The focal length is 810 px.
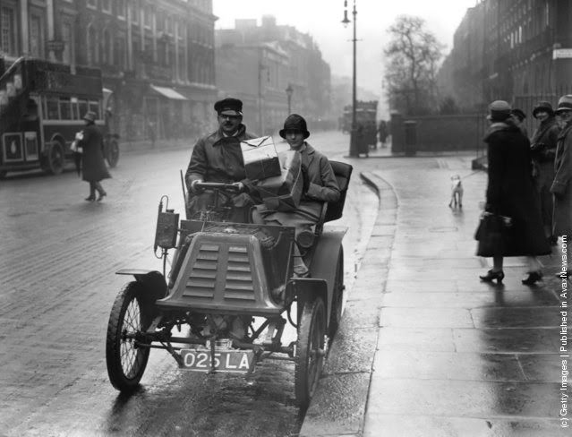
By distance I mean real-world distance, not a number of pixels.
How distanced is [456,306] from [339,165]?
1593 mm

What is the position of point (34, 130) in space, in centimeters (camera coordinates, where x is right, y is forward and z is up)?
(-777, 2494, 272)

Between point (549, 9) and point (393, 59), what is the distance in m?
30.4

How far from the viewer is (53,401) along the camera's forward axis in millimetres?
4812

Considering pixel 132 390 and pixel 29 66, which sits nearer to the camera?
pixel 132 390

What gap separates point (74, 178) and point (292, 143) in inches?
750

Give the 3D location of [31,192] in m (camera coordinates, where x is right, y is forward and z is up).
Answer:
(-6.02, 19.11, 0.60)

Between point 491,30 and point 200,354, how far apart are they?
233 feet

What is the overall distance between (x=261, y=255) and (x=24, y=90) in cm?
2156

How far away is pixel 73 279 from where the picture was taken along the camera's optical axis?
337 inches

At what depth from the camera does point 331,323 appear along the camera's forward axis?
612 cm

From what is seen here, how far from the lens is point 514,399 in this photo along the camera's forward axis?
442cm

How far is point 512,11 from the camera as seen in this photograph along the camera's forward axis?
189 ft

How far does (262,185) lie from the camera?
5.45 m

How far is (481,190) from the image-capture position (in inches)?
658

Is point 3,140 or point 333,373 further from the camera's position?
point 3,140

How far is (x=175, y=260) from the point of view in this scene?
5250 mm

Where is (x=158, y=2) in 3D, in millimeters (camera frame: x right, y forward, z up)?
(-9584, 60875, 16299)

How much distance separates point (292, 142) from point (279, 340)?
1632mm

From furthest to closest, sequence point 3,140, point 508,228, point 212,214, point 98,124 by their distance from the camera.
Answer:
point 98,124, point 3,140, point 508,228, point 212,214

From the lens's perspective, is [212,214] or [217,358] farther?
[212,214]

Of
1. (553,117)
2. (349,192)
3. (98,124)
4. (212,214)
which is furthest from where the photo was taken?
(98,124)

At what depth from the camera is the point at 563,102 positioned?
754 centimetres
